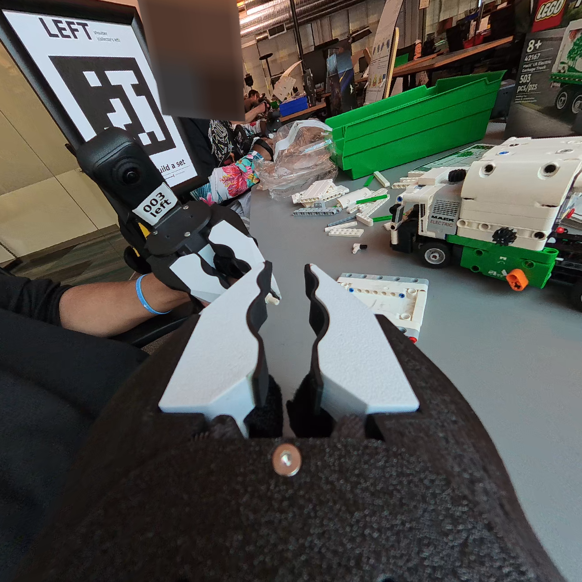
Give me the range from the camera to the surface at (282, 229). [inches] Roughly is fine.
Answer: roughly 17 in
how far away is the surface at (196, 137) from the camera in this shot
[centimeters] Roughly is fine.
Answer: roughly 85 cm
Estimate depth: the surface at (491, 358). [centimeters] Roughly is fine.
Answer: roughly 17 cm
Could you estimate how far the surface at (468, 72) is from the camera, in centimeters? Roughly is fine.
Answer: roughly 249 cm
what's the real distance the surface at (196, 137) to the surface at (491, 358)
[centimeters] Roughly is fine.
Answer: roughly 101 cm
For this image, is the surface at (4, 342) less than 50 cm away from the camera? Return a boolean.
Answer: true
